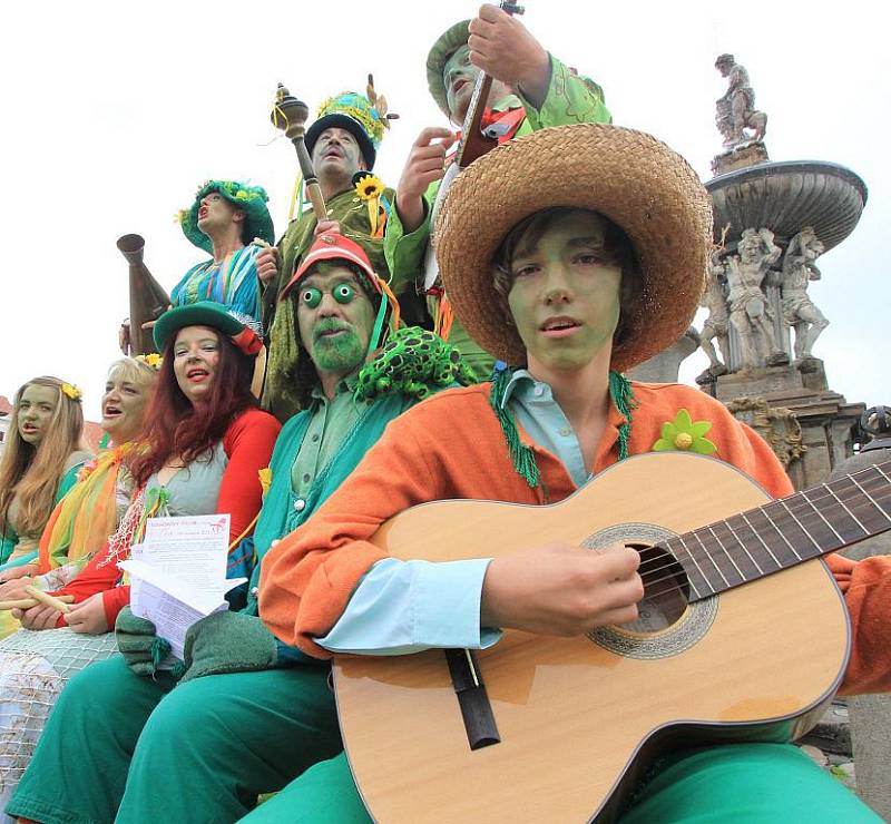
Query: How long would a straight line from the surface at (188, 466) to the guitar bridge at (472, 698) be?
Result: Roughly 4.0 feet
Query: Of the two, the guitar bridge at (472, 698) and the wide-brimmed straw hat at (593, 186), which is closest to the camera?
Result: The guitar bridge
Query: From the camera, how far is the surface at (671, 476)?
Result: Roughly 5.4 feet
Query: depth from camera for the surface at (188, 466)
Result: Roughly 8.2 feet
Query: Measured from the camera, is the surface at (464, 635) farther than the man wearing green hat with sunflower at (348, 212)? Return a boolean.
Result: False
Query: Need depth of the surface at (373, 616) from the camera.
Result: Roughly 5.0 feet
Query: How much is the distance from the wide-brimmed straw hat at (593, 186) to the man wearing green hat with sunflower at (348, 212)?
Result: Roughly 4.3 feet
